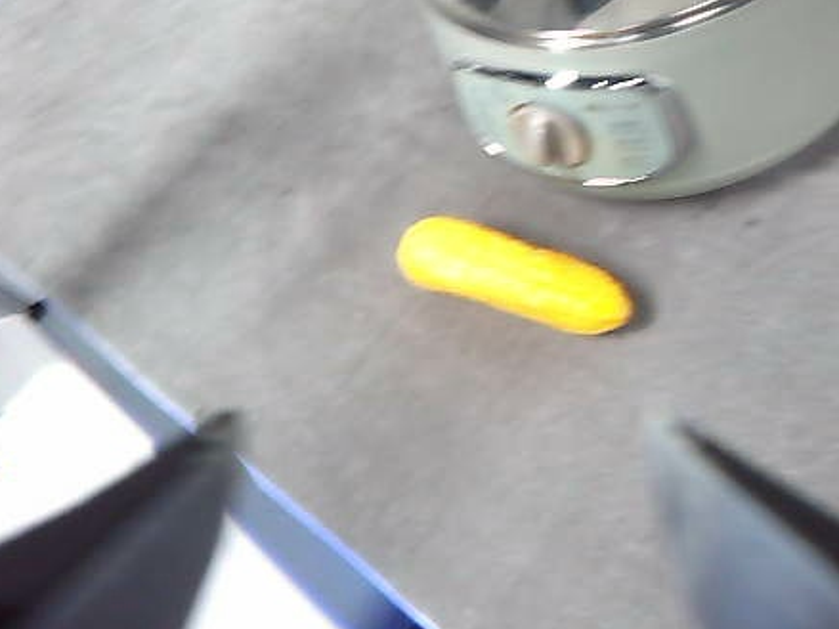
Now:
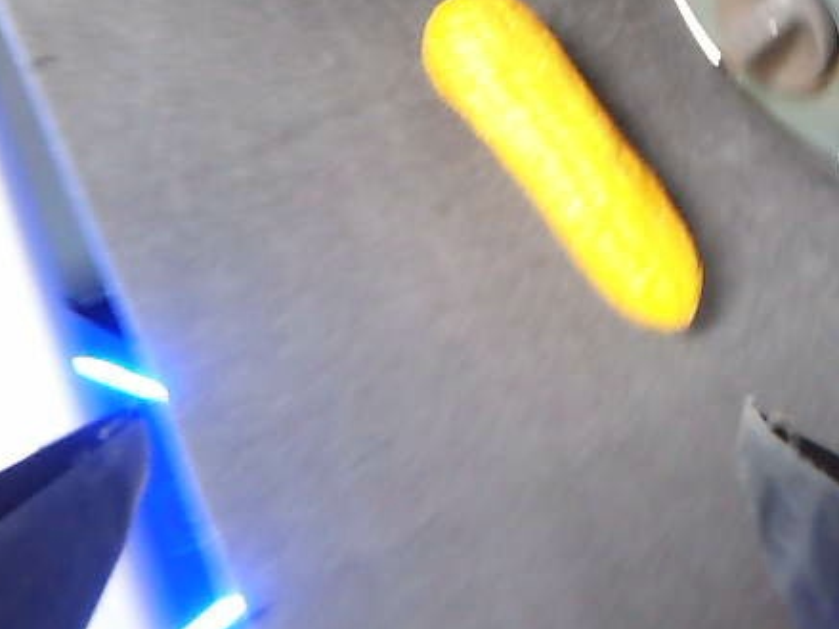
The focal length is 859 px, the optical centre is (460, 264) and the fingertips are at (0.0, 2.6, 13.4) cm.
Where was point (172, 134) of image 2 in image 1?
[291, 403]
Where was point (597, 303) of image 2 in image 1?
[580, 343]
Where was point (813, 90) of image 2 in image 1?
[589, 152]
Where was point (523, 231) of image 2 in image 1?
[517, 333]
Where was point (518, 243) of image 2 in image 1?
[518, 341]
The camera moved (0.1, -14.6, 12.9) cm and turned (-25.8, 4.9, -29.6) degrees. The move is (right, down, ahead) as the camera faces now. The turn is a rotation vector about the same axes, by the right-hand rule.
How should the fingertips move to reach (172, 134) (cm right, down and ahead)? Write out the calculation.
Match in image 1: (291, 403)
Lens distortion: small
Corrected for the turn = (291, 403) rotated by (25.8, -4.9, 29.6) degrees = (258, -109)
Shift in y = -109 - 134 = -243 px
Pixels from centre = -109 - 264 = -373 px
Depth = (focal length × move down - pixels from centre × move ahead) / shift = (859 × (-14.6) - (-373) × 12.9) / (-243) = (-12541.4 - (-4811.7)) / (-243) = -7729.7 / (-243) = 31.8 cm
Right of the camera = (x - centre x) × depth / focal length = (172 - 460) × 31.8 / 859 = -10.7 cm
Down from the camera = (y - centre y) × depth / focal length = (134 - 264) × 31.8 / 859 = -4.8 cm
Offset = (right, down, depth) - fingertips = (-10.7, -4.8, 31.8) - (0.0, 2.6, 13.4) = (-10.7, -7.4, 18.4) cm
Between the fingers? no
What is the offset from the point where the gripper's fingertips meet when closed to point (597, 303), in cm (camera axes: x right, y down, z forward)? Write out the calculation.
Match in image 1: (580, 343)
Lens distortion: small
Corrected for the turn = (580, 343) rotated by (25.8, -4.9, 29.6) degrees = (557, -5)
Shift in y = -5 - 303 = -308 px
Pixels from centre = -5 - 264 = -269 px
Depth = (focal length × move down - pixels from centre × move ahead) / shift = (859 × (-14.6) - (-269) × 12.9) / (-308) = (-12541.4 - (-3470.1)) / (-308) = -9071.3 / (-308) = 29.5 cm
Right of the camera = (x - centre x) × depth / focal length = (597 - 460) × 29.5 / 859 = 4.7 cm
Down from the camera = (y - centre y) × depth / focal length = (303 - 264) × 29.5 / 859 = 1.3 cm
Offset = (right, down, depth) - fingertips = (4.7, 1.3, 29.5) - (0.0, 2.6, 13.4) = (4.7, -1.3, 16.1) cm
Between the fingers? no
